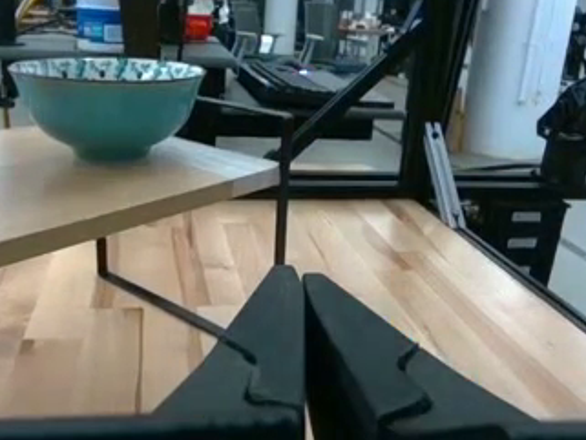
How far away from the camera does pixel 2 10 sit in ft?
3.01

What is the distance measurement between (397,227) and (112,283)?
11.95 inches

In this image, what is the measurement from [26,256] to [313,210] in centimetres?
42.4

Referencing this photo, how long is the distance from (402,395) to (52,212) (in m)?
0.26

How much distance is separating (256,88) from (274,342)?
89.0 cm

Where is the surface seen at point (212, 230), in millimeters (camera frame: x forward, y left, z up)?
(609, 84, -11)

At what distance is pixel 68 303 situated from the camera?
1.511ft

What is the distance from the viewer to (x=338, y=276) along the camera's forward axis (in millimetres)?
527

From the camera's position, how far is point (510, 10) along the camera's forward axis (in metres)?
2.97

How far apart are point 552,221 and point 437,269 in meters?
0.38

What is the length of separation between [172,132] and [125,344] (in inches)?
6.43

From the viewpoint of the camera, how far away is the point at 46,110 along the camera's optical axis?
1.088 ft

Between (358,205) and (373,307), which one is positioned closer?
(373,307)

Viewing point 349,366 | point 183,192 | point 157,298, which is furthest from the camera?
point 157,298

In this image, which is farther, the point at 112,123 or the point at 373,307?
the point at 373,307

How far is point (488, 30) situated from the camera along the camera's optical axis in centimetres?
302.4

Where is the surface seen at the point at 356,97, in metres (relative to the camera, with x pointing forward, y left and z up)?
(0.700, -0.074, 0.145)

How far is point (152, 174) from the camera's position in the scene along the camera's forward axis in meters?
0.35

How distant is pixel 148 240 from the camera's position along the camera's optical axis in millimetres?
577

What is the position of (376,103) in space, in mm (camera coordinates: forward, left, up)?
(814, -114, 161)

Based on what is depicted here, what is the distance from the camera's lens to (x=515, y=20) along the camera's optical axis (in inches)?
117.40

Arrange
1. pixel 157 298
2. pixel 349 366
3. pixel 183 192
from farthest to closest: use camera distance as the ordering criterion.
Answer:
pixel 157 298, pixel 183 192, pixel 349 366

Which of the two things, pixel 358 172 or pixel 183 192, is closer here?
pixel 183 192
